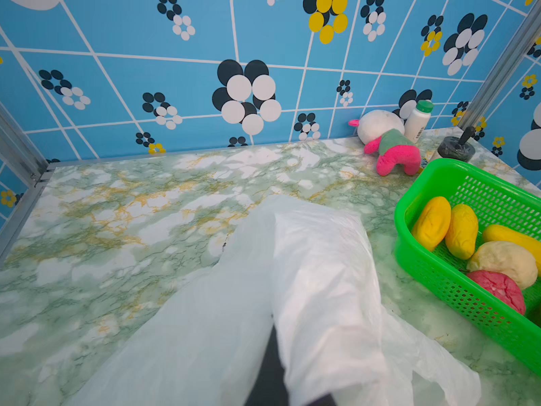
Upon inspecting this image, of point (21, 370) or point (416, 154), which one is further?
point (416, 154)

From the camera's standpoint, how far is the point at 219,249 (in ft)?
1.298

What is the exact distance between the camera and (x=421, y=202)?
0.411 m

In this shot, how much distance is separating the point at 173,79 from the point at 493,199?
2.169 feet

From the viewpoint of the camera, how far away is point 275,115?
1.856 feet

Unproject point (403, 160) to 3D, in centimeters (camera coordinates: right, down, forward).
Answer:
(30.2, -9.1, 48.9)

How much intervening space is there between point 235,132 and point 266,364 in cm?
55.6

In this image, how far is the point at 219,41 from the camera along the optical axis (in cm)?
43.4

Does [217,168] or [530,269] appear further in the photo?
[217,168]

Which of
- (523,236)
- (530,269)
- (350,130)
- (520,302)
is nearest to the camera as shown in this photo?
(520,302)

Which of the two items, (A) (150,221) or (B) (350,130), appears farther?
(B) (350,130)

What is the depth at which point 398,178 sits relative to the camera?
0.518 metres

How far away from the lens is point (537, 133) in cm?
54.2

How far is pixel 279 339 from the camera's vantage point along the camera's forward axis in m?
0.073

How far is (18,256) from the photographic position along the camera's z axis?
38.2 cm

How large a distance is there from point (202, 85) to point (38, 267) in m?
0.395

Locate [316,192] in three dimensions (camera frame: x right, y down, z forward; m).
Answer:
(0.103, -0.024, 0.485)

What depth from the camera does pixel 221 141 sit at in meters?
0.586

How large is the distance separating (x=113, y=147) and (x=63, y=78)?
0.145 m

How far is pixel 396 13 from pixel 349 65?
13.3 centimetres

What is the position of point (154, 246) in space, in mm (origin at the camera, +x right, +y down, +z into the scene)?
(-189, 65, 397)

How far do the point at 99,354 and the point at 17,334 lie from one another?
10.8cm

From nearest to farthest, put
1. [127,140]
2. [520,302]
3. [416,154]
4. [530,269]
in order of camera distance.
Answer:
[520,302]
[530,269]
[416,154]
[127,140]
